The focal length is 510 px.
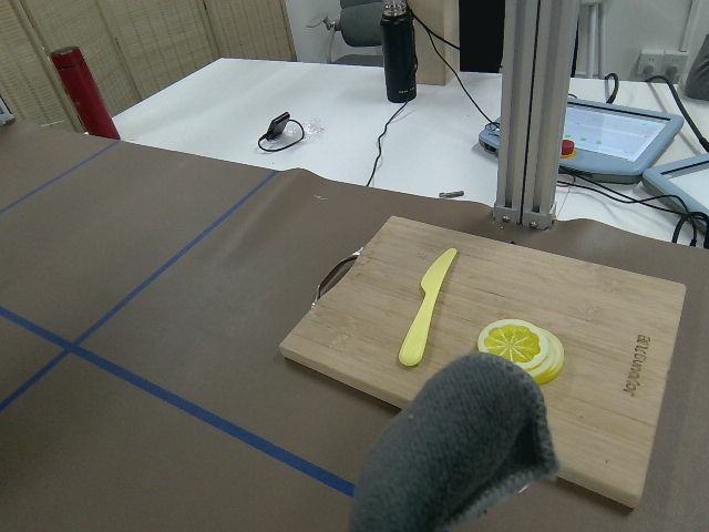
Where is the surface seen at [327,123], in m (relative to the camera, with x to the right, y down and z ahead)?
(-0.065, -0.324, 1.178)

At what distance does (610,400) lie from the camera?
0.414 m

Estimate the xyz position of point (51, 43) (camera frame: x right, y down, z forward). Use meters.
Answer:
(-1.032, -0.748, 1.729)

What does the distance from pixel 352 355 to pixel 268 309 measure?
13.5 centimetres

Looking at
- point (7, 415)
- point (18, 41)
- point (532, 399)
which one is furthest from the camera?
point (18, 41)

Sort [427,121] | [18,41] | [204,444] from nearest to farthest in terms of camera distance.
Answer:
1. [204,444]
2. [427,121]
3. [18,41]

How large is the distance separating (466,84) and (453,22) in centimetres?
14.3

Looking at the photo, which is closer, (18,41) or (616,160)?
(616,160)

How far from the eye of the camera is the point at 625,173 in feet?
2.669

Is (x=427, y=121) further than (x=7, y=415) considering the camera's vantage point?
Yes

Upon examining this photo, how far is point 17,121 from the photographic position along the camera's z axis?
3.901 ft

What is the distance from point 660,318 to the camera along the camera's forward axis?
471 mm

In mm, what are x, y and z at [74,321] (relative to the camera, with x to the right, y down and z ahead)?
(-336, 69, 611)

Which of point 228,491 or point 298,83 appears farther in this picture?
point 298,83

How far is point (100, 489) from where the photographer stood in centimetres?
43.7

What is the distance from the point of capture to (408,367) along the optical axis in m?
0.469

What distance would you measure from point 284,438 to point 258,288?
20.7 centimetres

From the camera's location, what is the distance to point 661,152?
0.846 m

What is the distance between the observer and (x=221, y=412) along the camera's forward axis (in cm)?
48.1

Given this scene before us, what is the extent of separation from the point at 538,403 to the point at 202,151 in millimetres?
1103

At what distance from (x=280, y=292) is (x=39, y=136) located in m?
0.827

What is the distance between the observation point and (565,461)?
0.383 meters

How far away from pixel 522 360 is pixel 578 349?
0.062 metres
